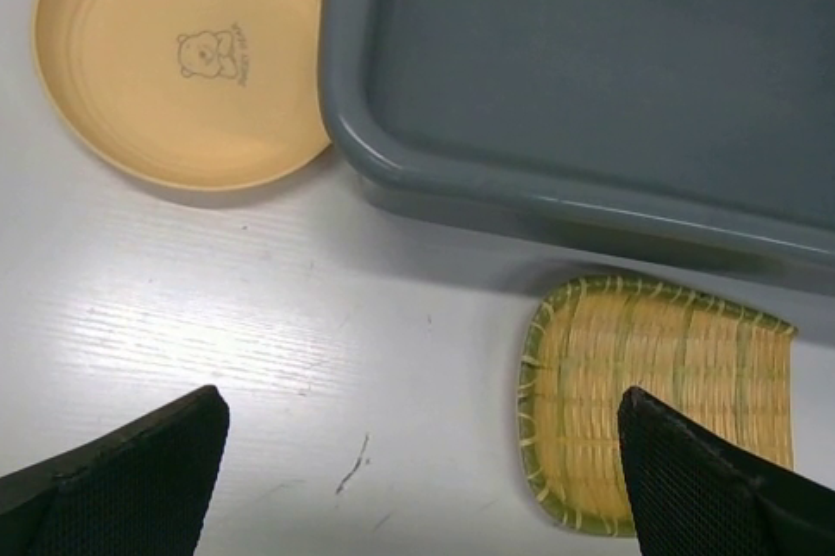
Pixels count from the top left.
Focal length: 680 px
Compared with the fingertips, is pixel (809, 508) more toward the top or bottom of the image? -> bottom
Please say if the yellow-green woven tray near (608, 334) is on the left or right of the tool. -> right
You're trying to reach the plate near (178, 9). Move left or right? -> left
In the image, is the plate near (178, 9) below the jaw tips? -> no
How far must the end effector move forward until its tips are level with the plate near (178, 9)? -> 34.7 cm
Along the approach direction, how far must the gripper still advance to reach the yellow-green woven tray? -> 20.3 cm
